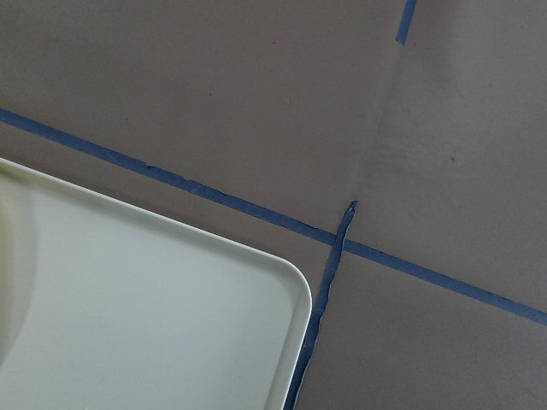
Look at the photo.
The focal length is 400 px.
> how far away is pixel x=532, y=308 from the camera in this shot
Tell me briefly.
Roughly 13.4 inches.
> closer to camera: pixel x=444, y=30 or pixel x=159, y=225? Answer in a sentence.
The nearer one is pixel x=159, y=225.
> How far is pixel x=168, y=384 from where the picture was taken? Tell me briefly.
11.1 inches from the camera.
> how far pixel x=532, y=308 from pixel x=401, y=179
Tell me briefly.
Around 6.2 inches.
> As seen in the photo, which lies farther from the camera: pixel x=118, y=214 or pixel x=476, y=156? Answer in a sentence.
Pixel x=476, y=156 is further.
